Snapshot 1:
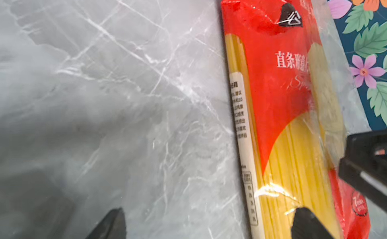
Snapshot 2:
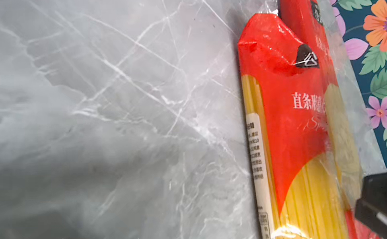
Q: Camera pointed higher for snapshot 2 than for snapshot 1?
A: yes
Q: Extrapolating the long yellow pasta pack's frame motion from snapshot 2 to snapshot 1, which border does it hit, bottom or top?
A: top
